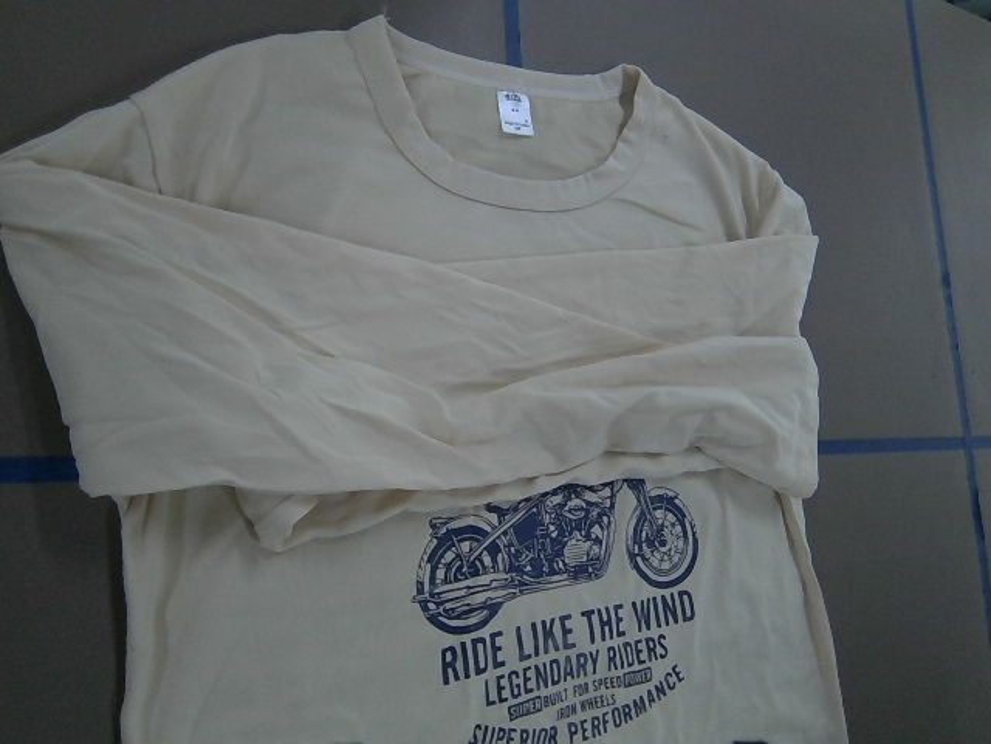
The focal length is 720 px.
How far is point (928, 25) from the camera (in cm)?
63.4
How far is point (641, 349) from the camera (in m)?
0.418
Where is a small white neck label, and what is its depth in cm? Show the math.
Pixel: (514, 104)
Endpoints: (511, 92), (518, 134)
Apparent size = sqrt((518 - 511)^2 + (134 - 92)^2) = 43 px
Actual size: about 2.5 cm
Depth = focal length * actual size / apparent size = 720 * 2.5 / 43 = 41.9 cm
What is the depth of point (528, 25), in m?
0.422
